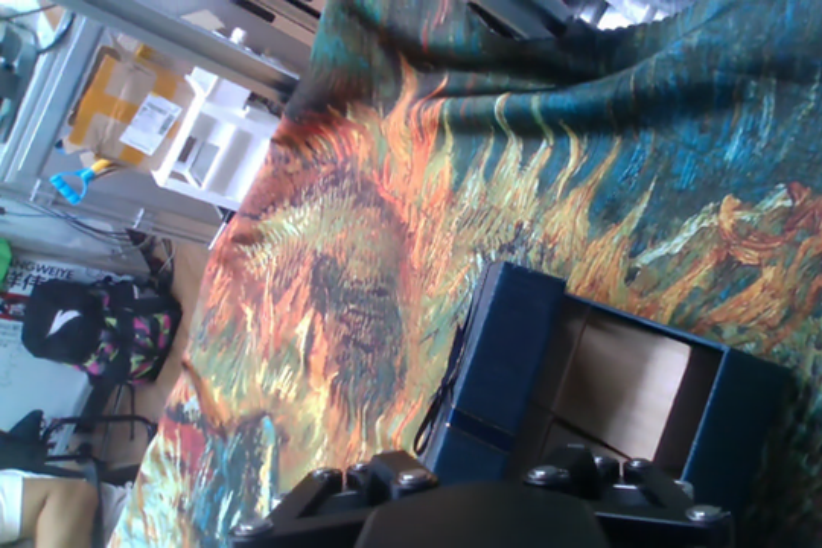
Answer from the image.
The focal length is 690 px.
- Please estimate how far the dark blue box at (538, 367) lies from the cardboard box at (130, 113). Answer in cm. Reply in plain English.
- Straight-line distance, the dark blue box at (538, 367) to the cardboard box at (130, 113): 147.3 cm.
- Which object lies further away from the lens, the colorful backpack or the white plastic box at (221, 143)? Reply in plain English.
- Measured from the camera, the farther of the colorful backpack and the white plastic box at (221, 143) is the colorful backpack.
